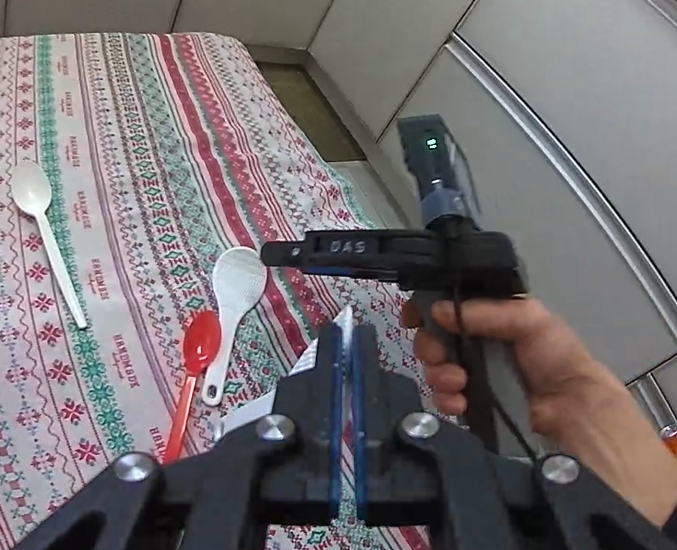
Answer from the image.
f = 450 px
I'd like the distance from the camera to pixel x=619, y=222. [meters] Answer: 0.586 meters
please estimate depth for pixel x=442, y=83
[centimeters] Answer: 78.7 centimeters
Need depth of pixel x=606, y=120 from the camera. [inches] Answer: 22.0 inches
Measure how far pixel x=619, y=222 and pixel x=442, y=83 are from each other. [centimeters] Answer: 41.8 centimeters
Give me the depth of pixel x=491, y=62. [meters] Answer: 0.690 meters
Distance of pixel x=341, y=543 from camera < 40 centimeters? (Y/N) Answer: Y
